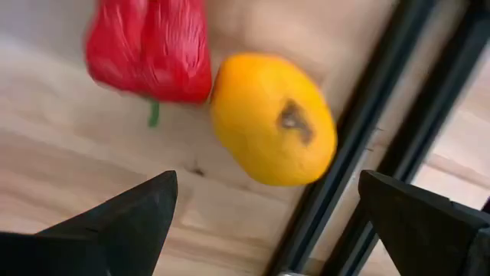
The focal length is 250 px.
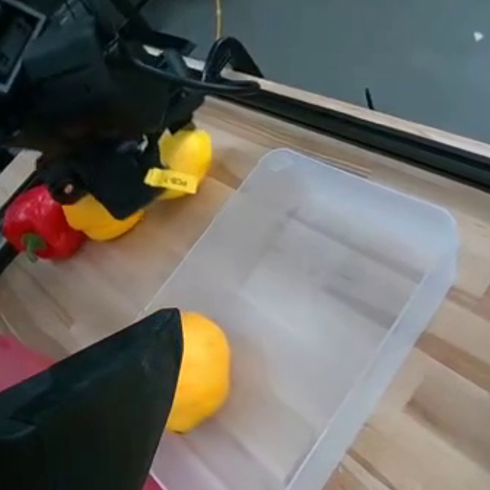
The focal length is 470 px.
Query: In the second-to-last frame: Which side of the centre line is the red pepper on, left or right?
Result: Left
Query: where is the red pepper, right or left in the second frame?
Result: Left
